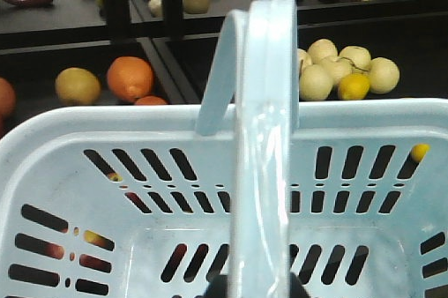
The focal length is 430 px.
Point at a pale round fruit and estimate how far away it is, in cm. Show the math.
Location: (78, 87)
Endpoints: (56, 86), (100, 86)
Apparent span = 100 − 56 = 44 px
True span ≈ 8.2 cm
Distance from the camera = focal length × true span / apparent span = 430 × 8.2 / 44 = 80.1 cm
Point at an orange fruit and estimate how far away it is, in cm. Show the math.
Location: (129, 74)
Endpoints: (123, 100), (137, 57)
Apparent span = √((137 − 123)² + (100 − 57)²) = 45 px
True span ≈ 9.5 cm
Distance from the camera = focal length × true span / apparent span = 430 × 9.5 / 45 = 90.8 cm
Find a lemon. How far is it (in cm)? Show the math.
Location: (353, 87)
Endpoints: (338, 86), (369, 86)
Apparent span = 369 − 338 = 31 px
True span ≈ 7.1 cm
Distance from the camera = focal length × true span / apparent span = 430 × 7.1 / 31 = 98.5 cm
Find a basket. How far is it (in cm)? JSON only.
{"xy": [109, 227], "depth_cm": 30.4}
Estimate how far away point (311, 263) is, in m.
0.331
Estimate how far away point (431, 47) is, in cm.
122.4
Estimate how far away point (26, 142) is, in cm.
22.1
